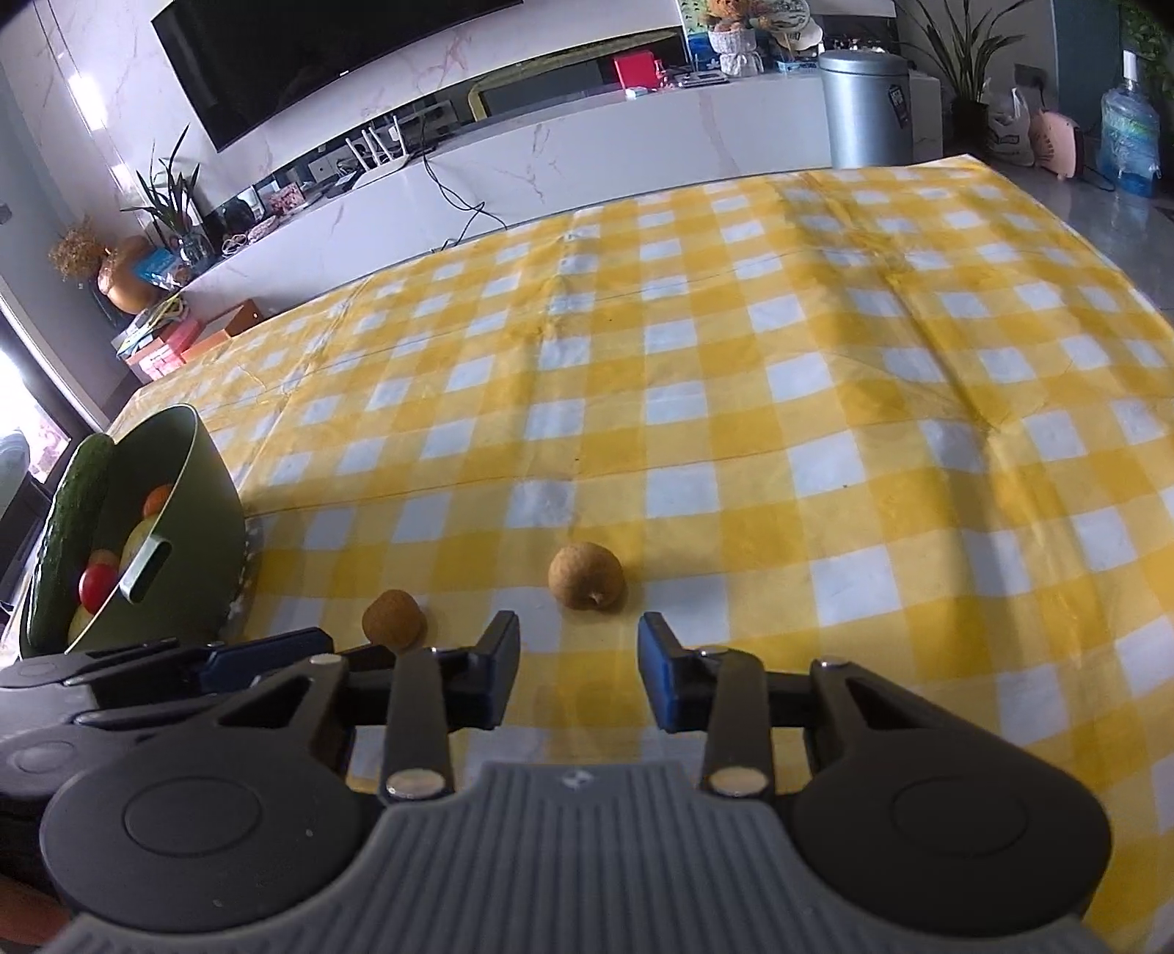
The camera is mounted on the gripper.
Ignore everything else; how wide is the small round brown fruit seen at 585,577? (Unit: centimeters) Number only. 2.7
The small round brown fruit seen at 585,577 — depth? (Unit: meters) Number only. 0.192
